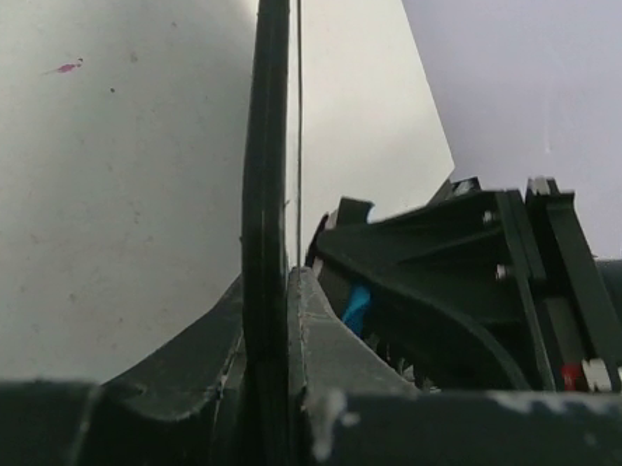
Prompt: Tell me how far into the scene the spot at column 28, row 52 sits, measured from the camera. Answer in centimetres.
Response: Its depth is about 23.7 centimetres.

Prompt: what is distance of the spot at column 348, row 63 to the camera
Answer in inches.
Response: Estimated at 20.2 inches.

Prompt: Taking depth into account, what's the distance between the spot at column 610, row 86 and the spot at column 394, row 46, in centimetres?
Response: My estimate is 24.8 centimetres.

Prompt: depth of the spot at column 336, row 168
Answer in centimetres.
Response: Around 45.6 centimetres.

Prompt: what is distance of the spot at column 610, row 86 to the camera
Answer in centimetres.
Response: It's about 66.7 centimetres away.

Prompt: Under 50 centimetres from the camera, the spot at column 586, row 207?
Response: no

